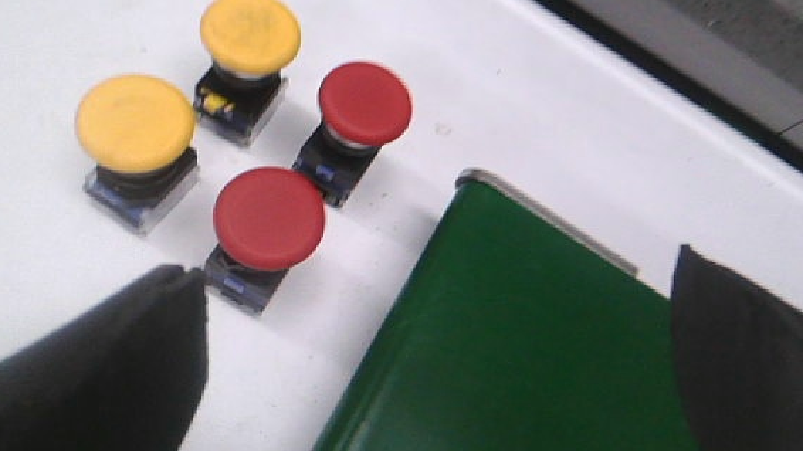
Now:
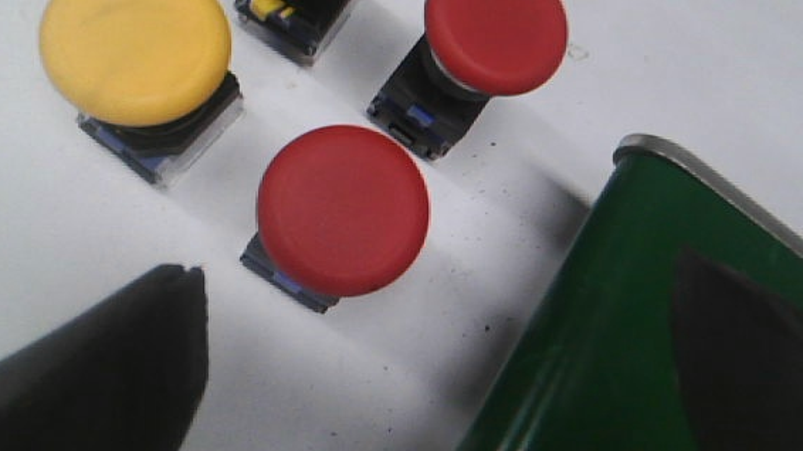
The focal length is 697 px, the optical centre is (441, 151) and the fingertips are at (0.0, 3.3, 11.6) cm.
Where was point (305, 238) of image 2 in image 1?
[246, 233]
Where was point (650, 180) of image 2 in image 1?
[474, 197]
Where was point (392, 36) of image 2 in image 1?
[305, 125]
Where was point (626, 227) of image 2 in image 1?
[459, 227]
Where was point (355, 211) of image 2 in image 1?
[277, 216]
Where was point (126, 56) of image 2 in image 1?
[131, 130]
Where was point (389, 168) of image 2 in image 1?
[299, 190]
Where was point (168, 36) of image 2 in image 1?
[156, 116]
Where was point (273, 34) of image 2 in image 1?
[220, 126]
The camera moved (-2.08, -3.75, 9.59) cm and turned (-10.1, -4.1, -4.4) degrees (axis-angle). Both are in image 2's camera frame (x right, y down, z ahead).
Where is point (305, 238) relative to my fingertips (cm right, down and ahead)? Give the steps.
Match in image 1: (246, 233)
Lens distortion: small
Without the rotation = (246, 233) rotated by (10.1, 4.1, 4.4) degrees = (299, 96)
Disparity in y = 96 - 238 = -142 px
Pixels from centre = 96 - 151 = -55 px
Depth = (focal length · move down - pixels from centre · move ahead) / disparity = (697 · (-3.75) - (-55) · 9.59) / (-142) = (-2613.75 - (-527.45)) / (-142) = -2086.3 / (-142) = 14.7 cm
Right of the camera = (x - centre x) · depth / focal length = (305 - 441) · 14.7 / 697 = -2.9 cm
Down from the camera = (y - centre y) · depth / focal length = (238 - 151) · 14.7 / 697 = 1.8 cm
Offset = (right, down, depth) - fingertips = (-2.9, 1.8, 14.7) - (0.0, 3.3, 11.6) = (-2.9, -1.5, 3.1) cm
Would the fingertips close on that exact spot? no
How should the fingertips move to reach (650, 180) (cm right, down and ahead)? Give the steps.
Match in image 1: (474, 197)
Lens distortion: small
Without the rotation = (474, 197) rotated by (10.1, 4.1, 4.4) degrees = (526, 78)
Disparity in x = 526 - 650 = -124 px
Pixels from centre = 526 - 441 = 85 px
Depth = (focal length · move right - pixels from centre · move ahead) / disparity = (697 · (-2.08) - 85 · 9.59) / (-124) = (-1449.76 - 815.15) / (-124) = -2264.91 / (-124) = 18.3 cm
Right of the camera = (x - centre x) · depth / focal length = (650 - 441) · 18.3 / 697 = 5.5 cm
Down from the camera = (y - centre y) · depth / focal length = (180 - 151) · 18.3 / 697 = 0.8 cm
Offset = (right, down, depth) - fingertips = (5.5, 0.8, 18.3) - (0.0, 3.3, 11.6) = (5.5, -2.5, 6.7) cm
Would the fingertips close on that exact spot? no
